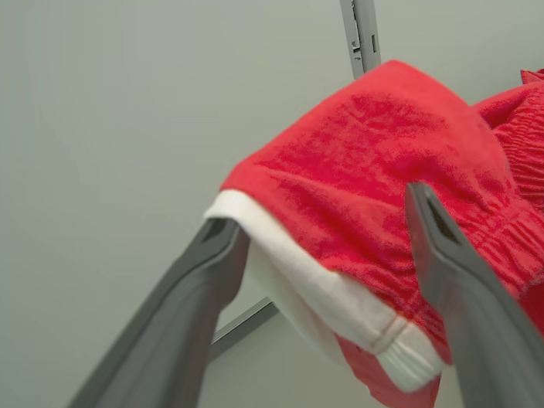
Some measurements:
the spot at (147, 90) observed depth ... 55.0 centimetres
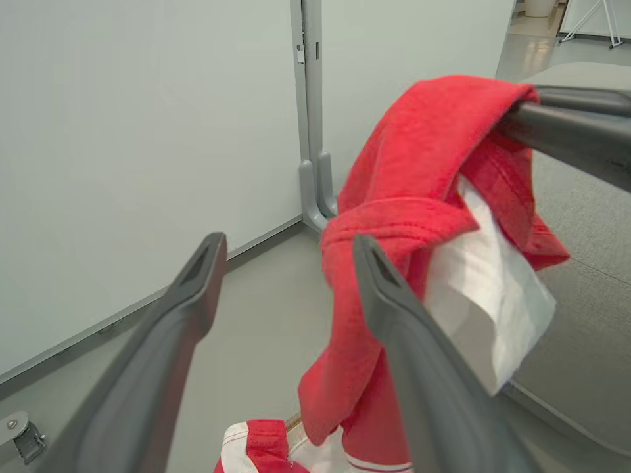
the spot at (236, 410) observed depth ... 57.1 centimetres
